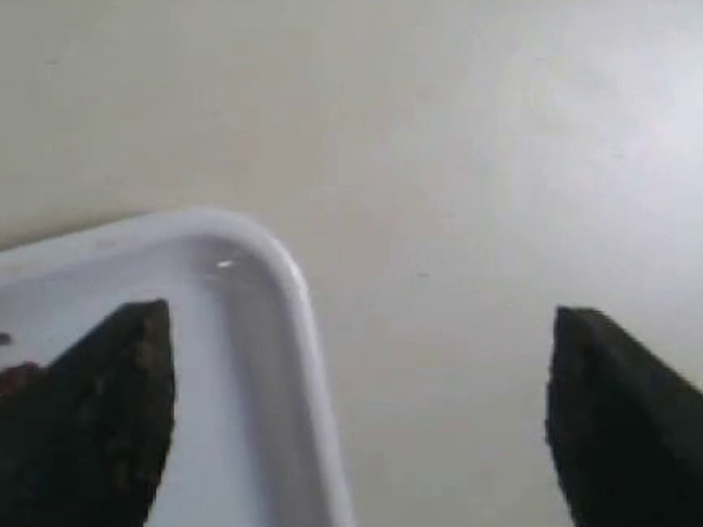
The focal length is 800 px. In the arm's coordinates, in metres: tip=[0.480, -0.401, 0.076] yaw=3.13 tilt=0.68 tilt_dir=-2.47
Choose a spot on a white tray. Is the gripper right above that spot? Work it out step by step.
White tray: pixel (254, 498)
Going straight down, the gripper lands at: (175, 297)
Error right in the image ≈ 0.022 m
Error up in the image ≈ -0.052 m
Image right, in the arm's axes = (cos(yaw), sin(yaw)) = (cos(3.13), sin(3.13)) = (-1.000, 0.012)
Image up, in the arm's axes = (-sin(yaw), cos(yaw)) = (-0.012, -1.000)
Move = error right × image right + error up × image up = 0.022 × (-1.000, 0.012) + (-0.052) × (-0.012, -1.000) = (-0.021, 0.052) m
Target = tip + move = (0.480, -0.401) + (-0.021, 0.052) = (0.459, -0.349) m
Length of the move = √((-0.021)² + 0.052²) = 0.056 m
Lined up (within 0.02 m)? 0.056 ≥ 0.02, so no
